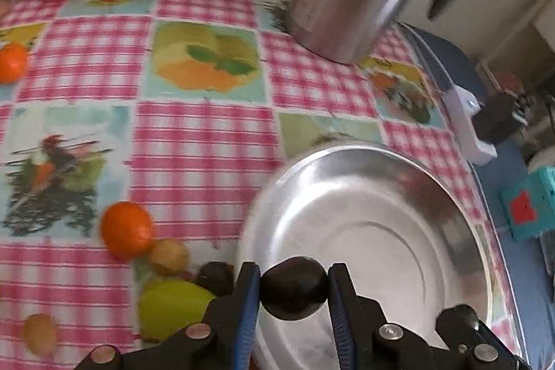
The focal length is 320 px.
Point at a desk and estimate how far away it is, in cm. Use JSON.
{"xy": [202, 135], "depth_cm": 24.6}
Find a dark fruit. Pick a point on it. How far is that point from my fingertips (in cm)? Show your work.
Where the fingertips would meet: pixel (289, 270), depth ~ 13.1 cm
Dark fruit: pixel (295, 288), depth ~ 11.1 cm
Forward = object depth - fingertip depth = 11.1 - 13.1 = -2.0 cm
Right of the fingertips ~ 0.2 cm
Down from the fingertips ~ 0.2 cm
Straight-line distance = sqrt(forward**2 + right**2 + down**2) = sqrt((-2.0)**2 + 0.2**2 + 0.2**2) = 2.0 cm
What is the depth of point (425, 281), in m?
0.259
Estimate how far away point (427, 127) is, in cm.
35.9
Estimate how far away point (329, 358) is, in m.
0.201
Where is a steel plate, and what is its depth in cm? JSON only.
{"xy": [388, 186], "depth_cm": 27.9}
